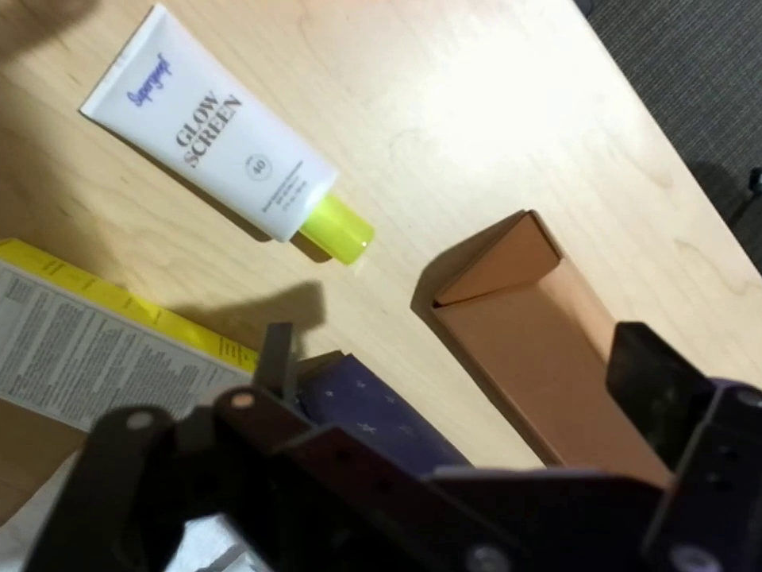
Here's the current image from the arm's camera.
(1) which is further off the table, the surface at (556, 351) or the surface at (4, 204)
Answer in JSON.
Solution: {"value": "surface at (556, 351)"}
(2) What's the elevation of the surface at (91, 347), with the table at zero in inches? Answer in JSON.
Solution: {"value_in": 1.5}
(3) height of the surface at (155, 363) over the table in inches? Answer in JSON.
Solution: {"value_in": 1.5}
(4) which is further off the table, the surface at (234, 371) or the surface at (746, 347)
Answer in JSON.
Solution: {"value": "surface at (234, 371)"}
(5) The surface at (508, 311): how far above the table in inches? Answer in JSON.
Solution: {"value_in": 1.8}
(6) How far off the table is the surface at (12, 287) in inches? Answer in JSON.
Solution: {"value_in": 1.4}
